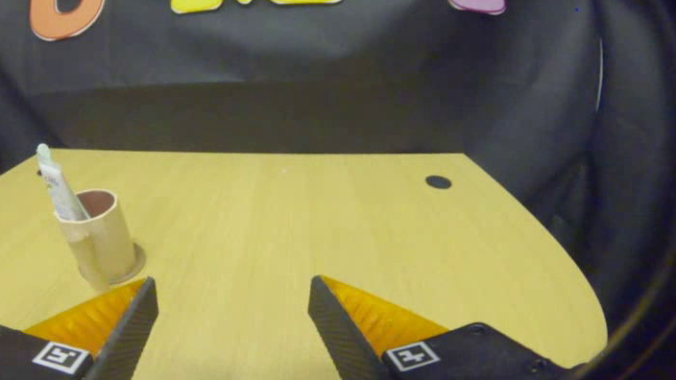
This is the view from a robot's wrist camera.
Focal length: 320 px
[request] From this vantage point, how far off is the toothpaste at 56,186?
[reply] 7.0 in
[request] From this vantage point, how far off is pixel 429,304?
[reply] 12.1 in
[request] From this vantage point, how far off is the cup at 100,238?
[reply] 8.8 in
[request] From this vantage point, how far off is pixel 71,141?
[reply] 20.6 in
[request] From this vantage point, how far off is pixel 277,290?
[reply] 12.1 in
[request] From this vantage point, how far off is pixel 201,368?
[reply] 8.0 in
